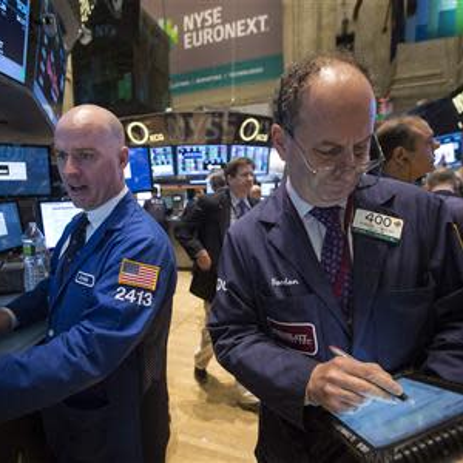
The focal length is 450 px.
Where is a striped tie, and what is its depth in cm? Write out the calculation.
Location: (335, 256)
Edge pixels: (326, 207), (349, 321)
Apparent span = √((349 − 326)² + (321 − 207)²) = 116 px
Real span ≈ 20.2 cm
Depth = focal length × real span / apparent span = 450 × 20.2 / 116 = 78.4 cm
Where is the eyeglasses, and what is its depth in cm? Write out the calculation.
Location: (341, 167)
Edge pixels: (300, 156), (383, 162)
Apparent span = √((383 − 300)² + (162 − 156)²) = 83 px
Real span ≈ 13.9 cm
Depth = focal length × real span / apparent span = 450 × 13.9 / 83 = 75.4 cm
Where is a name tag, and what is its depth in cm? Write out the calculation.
Location: (377, 226)
Edge pixels: (354, 218), (400, 232)
Apparent span = √((400 − 354)² + (232 − 218)²) = 48 px
Real span ≈ 8.1 cm
Depth = focal length × real span / apparent span = 450 × 8.1 / 48 = 75.9 cm
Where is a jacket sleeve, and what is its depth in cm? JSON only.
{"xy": [81, 340], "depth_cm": 78.9}
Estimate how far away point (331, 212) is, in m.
0.787
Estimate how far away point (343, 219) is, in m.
0.783
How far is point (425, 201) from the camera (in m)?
0.765
